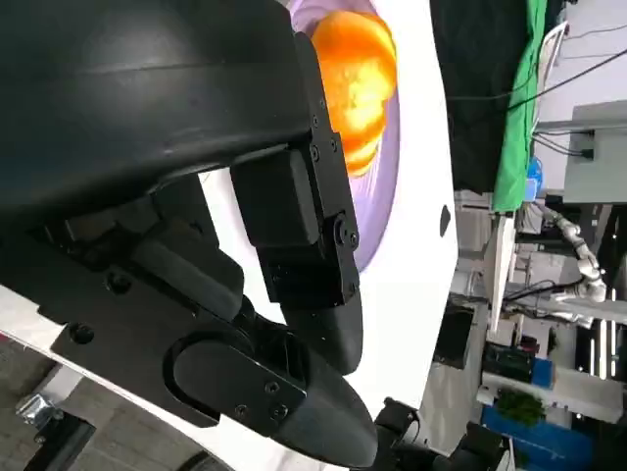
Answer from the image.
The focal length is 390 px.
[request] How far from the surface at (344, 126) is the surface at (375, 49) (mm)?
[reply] Roughly 44 mm
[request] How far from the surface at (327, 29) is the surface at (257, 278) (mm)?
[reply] Roughly 144 mm
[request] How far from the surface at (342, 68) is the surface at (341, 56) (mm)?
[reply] Roughly 6 mm
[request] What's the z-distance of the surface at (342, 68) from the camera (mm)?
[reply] Roughly 206 mm
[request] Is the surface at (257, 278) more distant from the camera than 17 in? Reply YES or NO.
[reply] NO
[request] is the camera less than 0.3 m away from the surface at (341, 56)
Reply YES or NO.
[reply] YES
